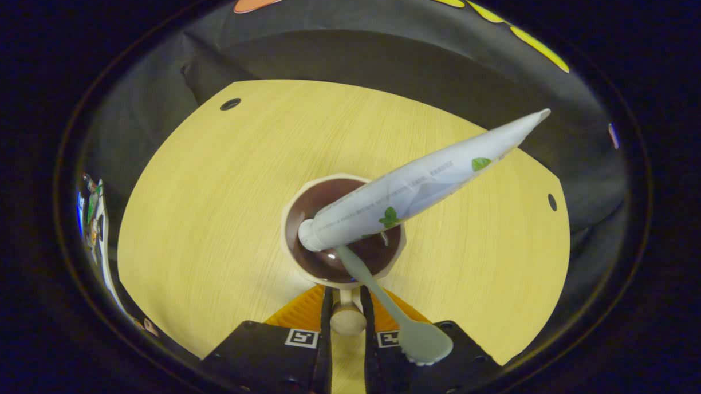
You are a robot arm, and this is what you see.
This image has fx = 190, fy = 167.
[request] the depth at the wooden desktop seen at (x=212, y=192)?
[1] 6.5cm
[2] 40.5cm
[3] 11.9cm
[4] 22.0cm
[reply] 4
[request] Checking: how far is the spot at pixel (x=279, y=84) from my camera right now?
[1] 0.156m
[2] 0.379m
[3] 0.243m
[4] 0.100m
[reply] 2
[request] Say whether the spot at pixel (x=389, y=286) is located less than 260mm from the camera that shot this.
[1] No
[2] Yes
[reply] 2
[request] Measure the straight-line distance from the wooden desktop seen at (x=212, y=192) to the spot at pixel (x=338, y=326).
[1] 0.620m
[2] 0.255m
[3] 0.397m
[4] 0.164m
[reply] 2
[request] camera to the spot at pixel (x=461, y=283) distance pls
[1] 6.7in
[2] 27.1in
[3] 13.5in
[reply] 1
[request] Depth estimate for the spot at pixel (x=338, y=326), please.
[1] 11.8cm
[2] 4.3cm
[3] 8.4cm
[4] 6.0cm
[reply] 3
